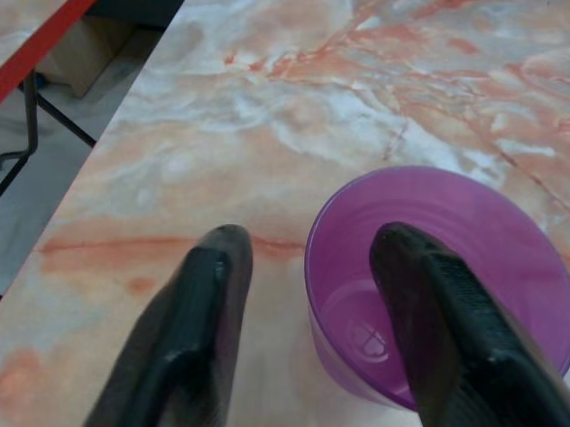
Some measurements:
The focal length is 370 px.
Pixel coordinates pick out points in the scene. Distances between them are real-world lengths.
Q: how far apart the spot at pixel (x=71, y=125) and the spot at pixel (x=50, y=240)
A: 72.9 cm.
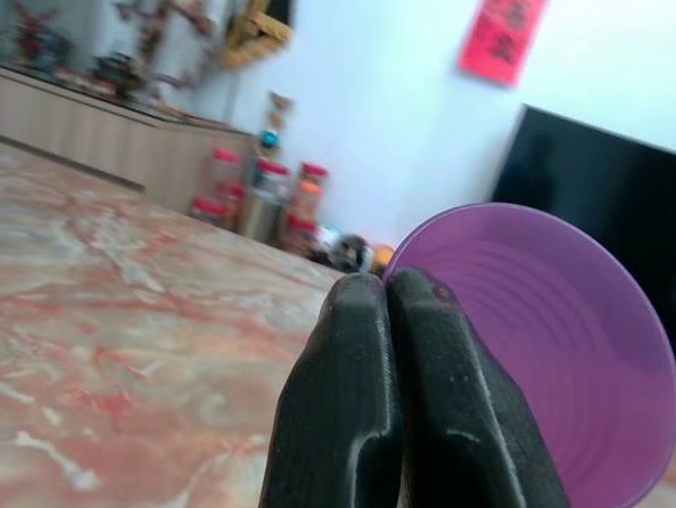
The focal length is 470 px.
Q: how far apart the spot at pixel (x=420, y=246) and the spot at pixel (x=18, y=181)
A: 91.5 cm.
